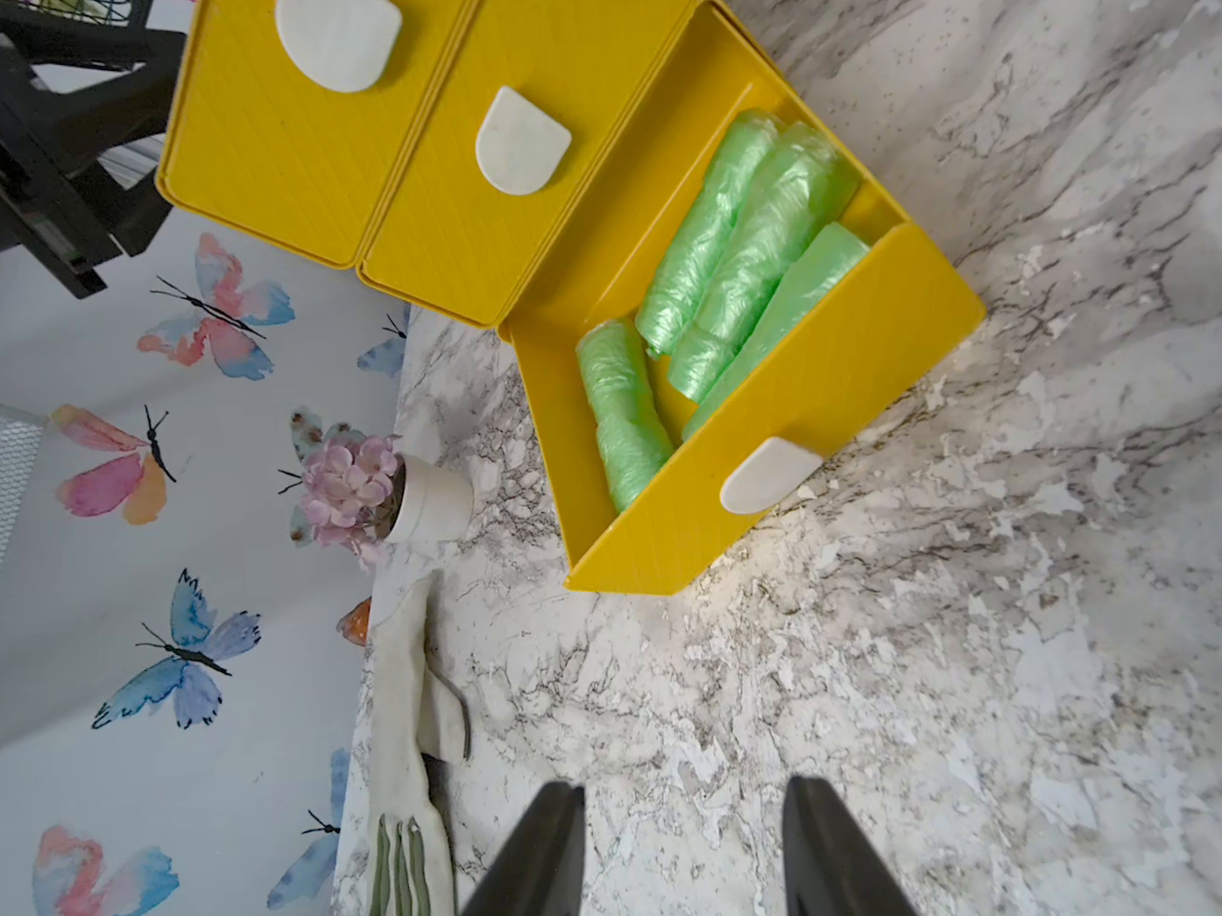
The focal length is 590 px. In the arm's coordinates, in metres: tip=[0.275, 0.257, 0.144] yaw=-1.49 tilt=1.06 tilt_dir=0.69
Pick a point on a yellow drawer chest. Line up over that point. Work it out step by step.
Yellow drawer chest: at (332, 170)
Going straight down, the gripper lands at: (986, 765)
Error right in the picture: about -0.158 m
Error up in the picture: about 0.211 m
Picture right, in the arm's axes = (cos(yaw), sin(yaw)) = (cos(-1.49), sin(-1.49)) = (0.081, -0.997)
Picture up, in the arm's axes = (-sin(yaw), cos(yaw)) = (0.997, 0.081)
Move = error right * picture right + error up * picture up = -0.158 * (0.081, -0.997) + 0.211 * (0.997, 0.081) = (0.198, 0.175) m
New position = tip + move = (0.275, 0.257) + (0.198, 0.175) = (0.473, 0.432) m
Length of the move = sqrt(0.198^2 + 0.175^2) = 0.264 m
Lined up before moving (within 0.02 m)? 0.264 >= 0.02, so no
